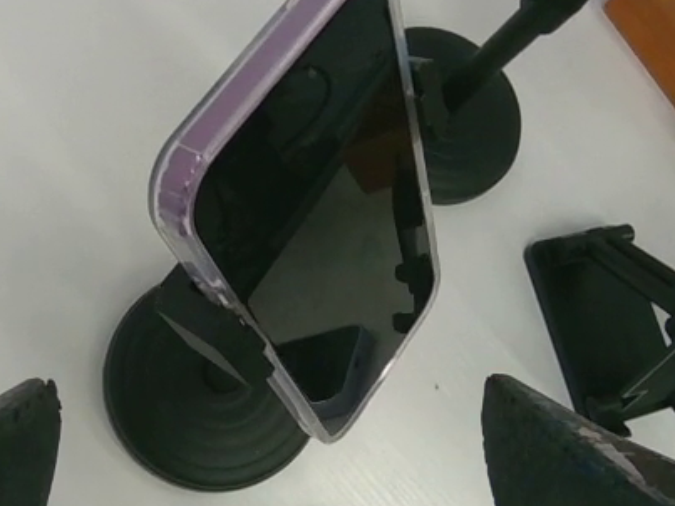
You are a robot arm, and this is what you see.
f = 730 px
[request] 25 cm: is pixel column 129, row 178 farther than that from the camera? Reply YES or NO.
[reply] YES
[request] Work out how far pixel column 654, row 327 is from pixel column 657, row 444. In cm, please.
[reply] 6.9 cm
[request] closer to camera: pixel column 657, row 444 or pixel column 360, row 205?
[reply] pixel column 360, row 205
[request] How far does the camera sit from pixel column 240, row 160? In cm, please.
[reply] 14.2 cm
